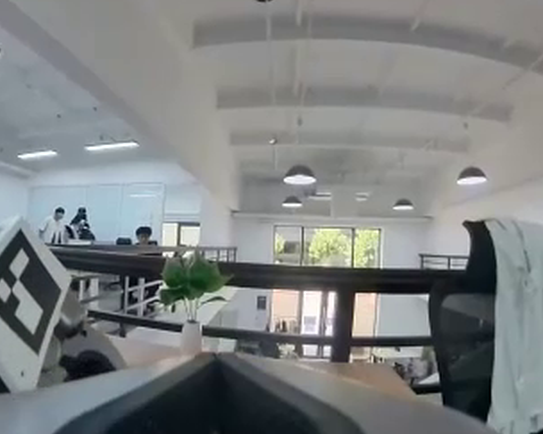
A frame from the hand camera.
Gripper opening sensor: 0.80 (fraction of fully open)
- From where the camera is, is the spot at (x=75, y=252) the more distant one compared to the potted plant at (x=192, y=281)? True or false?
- true
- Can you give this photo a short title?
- Bright open office with high ceiling
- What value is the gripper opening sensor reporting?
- 0.80 of fully open
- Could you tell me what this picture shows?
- It shows a bright, white, high-ceilinged workspace seen past a dark railing, with a leafy plant in a white vase, a chair draped with pale fabric, hanging lamps, tall windows and a few people in the background.
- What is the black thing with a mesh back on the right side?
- An office chair
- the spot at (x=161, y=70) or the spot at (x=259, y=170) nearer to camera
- the spot at (x=161, y=70)
